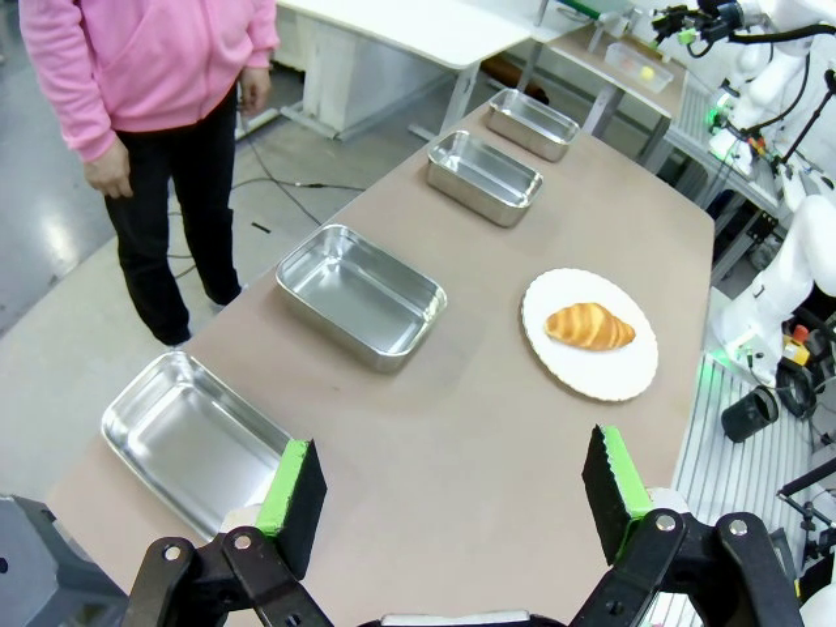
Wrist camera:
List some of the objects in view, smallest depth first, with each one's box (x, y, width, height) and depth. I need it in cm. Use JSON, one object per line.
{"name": "rectangular metal tray", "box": [102, 351, 187, 187], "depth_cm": 44.3}
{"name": "rectangular metal tray", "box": [276, 225, 171, 147], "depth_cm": 59.4}
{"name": "croissant", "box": [545, 303, 90, 48], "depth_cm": 61.1}
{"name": "white plate", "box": [521, 269, 137, 132], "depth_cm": 61.6}
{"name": "black cup", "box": [721, 385, 58, 58], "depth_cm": 75.2}
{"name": "rectangular metal tray", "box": [427, 131, 116, 96], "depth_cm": 81.2}
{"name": "rectangular metal tray", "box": [487, 89, 93, 73], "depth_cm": 86.7}
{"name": "clear plastic container", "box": [605, 42, 68, 51], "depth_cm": 151.4}

